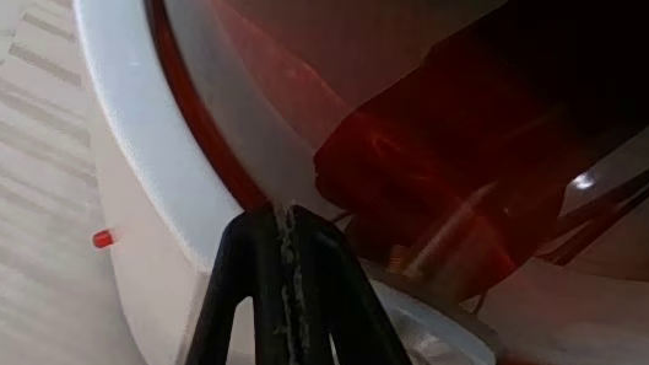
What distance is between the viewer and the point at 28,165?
0.362 meters

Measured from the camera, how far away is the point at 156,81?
140mm

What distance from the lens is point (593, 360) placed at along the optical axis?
0.447 ft

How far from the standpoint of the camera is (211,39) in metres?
0.129

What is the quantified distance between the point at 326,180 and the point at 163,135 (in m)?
0.032

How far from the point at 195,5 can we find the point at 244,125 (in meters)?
0.021

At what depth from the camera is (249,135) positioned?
0.434ft

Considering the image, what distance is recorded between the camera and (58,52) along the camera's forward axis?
0.383m

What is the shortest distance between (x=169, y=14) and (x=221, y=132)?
2.4cm

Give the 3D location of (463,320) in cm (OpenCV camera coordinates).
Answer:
(2.2, 2.2, 13.0)

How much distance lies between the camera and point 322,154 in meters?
0.121

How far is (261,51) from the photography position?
11.8 cm

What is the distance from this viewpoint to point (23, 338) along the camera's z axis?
1.101 ft

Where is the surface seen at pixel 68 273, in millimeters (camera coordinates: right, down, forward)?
(-117, 41, 348)

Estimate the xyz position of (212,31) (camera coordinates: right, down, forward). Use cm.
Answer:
(-1.8, -2.4, 12.8)

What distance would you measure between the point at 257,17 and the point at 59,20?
0.305m

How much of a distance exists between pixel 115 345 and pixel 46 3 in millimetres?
176
